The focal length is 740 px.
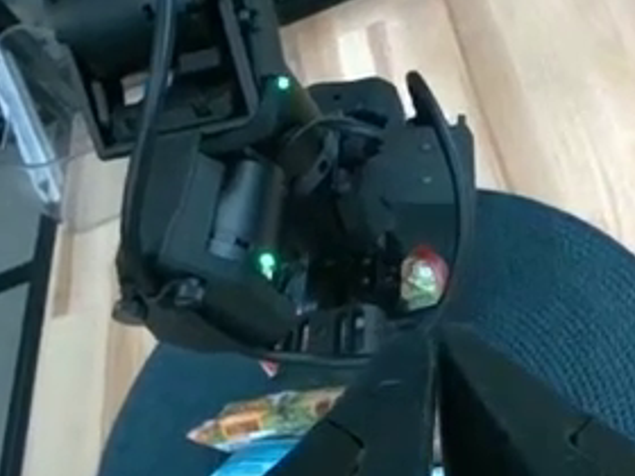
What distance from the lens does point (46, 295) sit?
61.1 centimetres

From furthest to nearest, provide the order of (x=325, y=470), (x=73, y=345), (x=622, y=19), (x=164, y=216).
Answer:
(x=73, y=345), (x=622, y=19), (x=164, y=216), (x=325, y=470)

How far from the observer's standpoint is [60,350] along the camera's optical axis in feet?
1.87

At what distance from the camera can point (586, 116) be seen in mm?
486

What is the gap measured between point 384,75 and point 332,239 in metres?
0.27

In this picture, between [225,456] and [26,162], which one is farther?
[26,162]

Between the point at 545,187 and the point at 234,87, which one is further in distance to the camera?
the point at 545,187

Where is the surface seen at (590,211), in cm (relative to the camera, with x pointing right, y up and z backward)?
(16.9, 1.6, -44.6)

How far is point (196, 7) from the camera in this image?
0.850 feet

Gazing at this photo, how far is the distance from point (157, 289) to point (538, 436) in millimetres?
213

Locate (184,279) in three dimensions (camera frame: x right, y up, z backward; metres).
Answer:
(-0.046, -0.015, -0.266)

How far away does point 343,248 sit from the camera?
1.196 ft

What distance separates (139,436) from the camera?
491 mm

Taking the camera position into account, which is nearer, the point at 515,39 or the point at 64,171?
the point at 515,39

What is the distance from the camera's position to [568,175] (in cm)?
46.8

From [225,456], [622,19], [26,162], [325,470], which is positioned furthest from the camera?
[26,162]

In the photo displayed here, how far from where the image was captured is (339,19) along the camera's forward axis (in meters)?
0.66

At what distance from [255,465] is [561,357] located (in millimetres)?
179

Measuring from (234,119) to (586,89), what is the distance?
317 millimetres

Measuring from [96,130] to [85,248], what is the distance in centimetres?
35.1

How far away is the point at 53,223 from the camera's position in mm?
660

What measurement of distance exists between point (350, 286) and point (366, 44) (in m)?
0.32

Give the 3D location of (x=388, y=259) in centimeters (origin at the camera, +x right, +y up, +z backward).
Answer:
(3.6, -1.0, -36.4)
